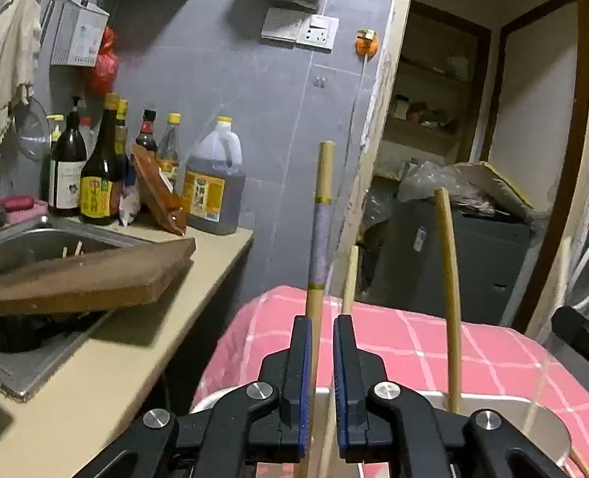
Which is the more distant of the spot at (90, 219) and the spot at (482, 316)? the spot at (482, 316)
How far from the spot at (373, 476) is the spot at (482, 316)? ~125.7 cm
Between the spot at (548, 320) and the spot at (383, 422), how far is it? ~111.0 cm
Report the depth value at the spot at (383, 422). ~7.1 cm
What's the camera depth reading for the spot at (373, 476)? ~20.5 cm
